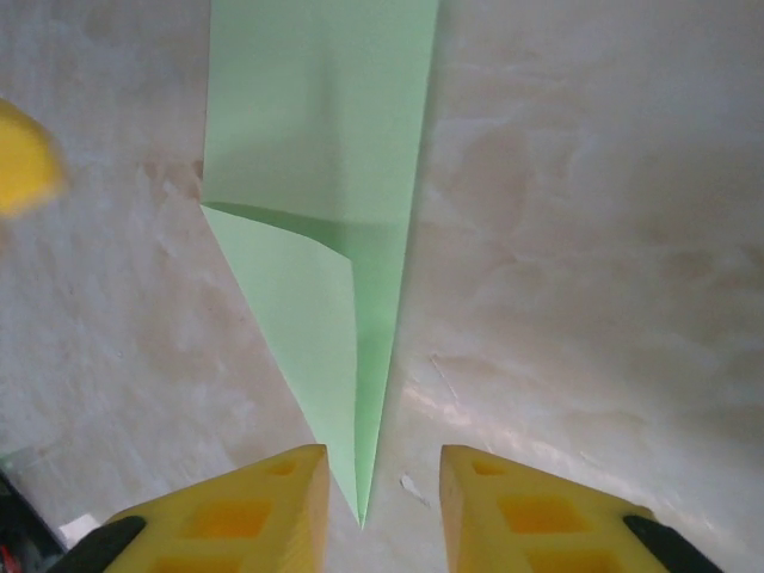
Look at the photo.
To line the hand up with the green paper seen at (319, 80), how far left or right, and how far up or down?
1. right: 2.0 centimeters, then up: 6.8 centimeters 2. left: 2.0 centimeters, then down: 6.8 centimeters 3. right: 2.0 centimeters, then down: 6.8 centimeters 4. left: 2.0 centimeters, then up: 6.8 centimeters
4
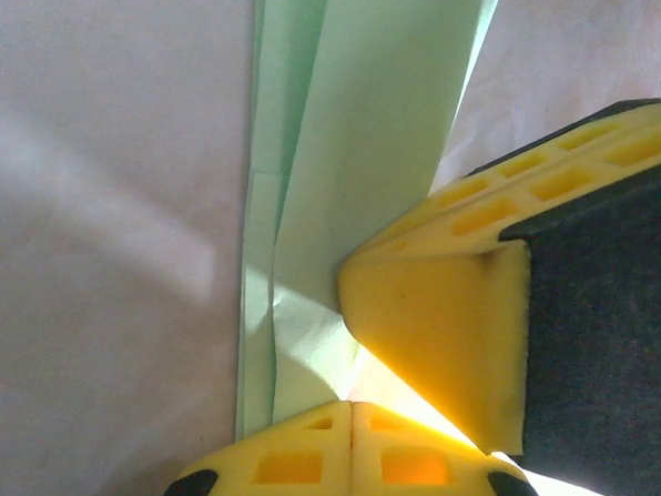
To line the hand up with the light green paper seen at (393, 60), how far left or right, and how far up or down?
1. right: 0.8 centimeters, then down: 7.1 centimeters 2. right: 0.8 centimeters, then up: 7.1 centimeters
2
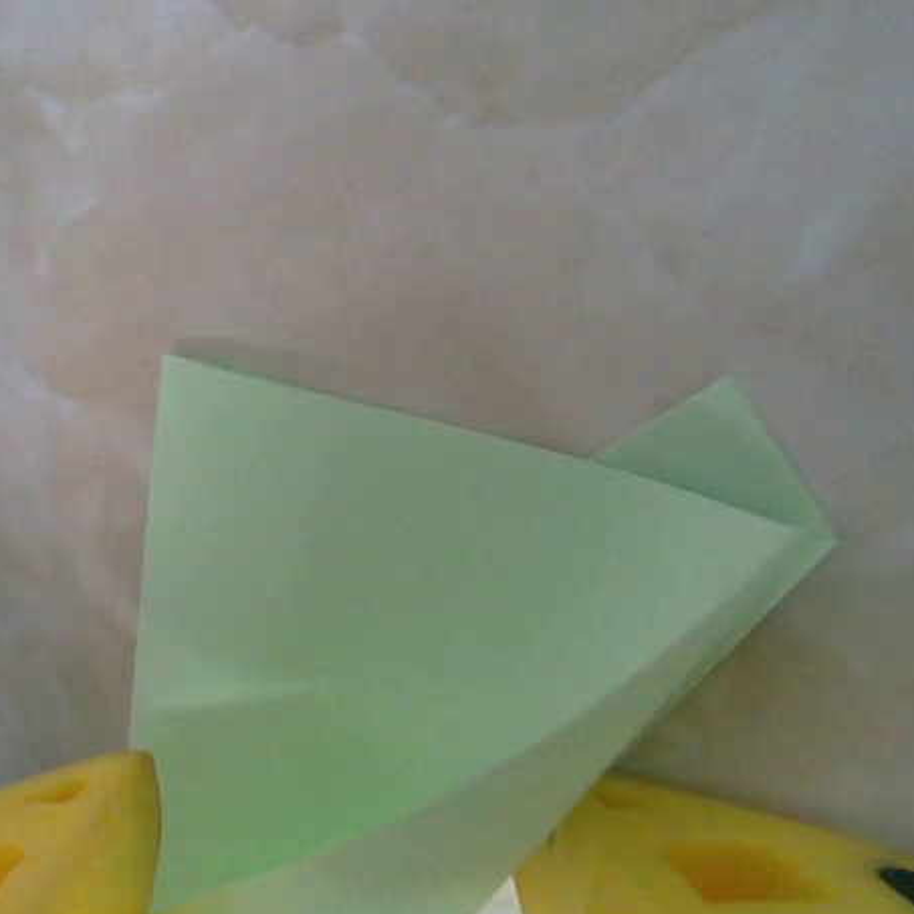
To line the hand up with the creased green paper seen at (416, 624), how far left or right, and how far up or down?
right: 0.7 centimeters, then up: 2.0 centimeters
